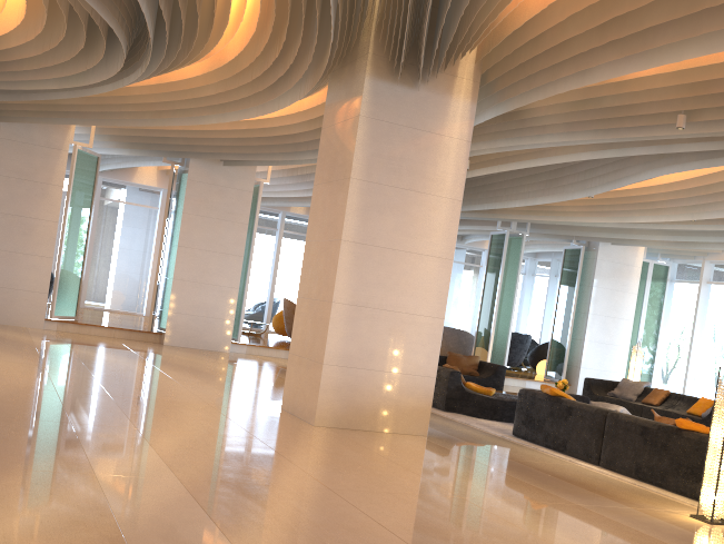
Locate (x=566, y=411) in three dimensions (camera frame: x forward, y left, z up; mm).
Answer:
(10264, -2169, -1473)

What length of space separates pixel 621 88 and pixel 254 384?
6.31 m

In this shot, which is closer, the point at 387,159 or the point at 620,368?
the point at 387,159

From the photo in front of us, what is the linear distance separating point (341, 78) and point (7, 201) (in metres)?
9.69

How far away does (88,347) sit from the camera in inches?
621

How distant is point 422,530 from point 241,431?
3431 mm

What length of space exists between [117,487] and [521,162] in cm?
926

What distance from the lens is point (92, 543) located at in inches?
179

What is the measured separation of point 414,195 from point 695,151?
3783 millimetres

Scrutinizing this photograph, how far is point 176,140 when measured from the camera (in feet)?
60.6

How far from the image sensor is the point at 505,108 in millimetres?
10462

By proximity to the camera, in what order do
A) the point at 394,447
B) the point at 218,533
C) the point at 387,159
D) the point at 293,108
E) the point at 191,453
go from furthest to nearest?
the point at 293,108
the point at 387,159
the point at 394,447
the point at 191,453
the point at 218,533

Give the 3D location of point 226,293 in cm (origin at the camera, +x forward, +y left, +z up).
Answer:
(1928, 258, -42)

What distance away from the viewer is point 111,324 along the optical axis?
19780mm

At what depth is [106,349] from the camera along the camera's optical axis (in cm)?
1582

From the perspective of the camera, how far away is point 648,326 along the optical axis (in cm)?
2318

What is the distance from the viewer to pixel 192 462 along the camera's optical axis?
22.8 feet

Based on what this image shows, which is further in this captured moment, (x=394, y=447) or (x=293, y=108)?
(x=293, y=108)

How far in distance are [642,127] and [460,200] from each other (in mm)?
2131

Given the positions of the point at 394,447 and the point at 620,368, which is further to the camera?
the point at 620,368

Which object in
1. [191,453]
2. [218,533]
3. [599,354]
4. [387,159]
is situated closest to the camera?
[218,533]

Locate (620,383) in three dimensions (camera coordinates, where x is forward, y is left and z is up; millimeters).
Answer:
(17477, -4675, -2009)

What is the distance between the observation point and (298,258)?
2772 cm
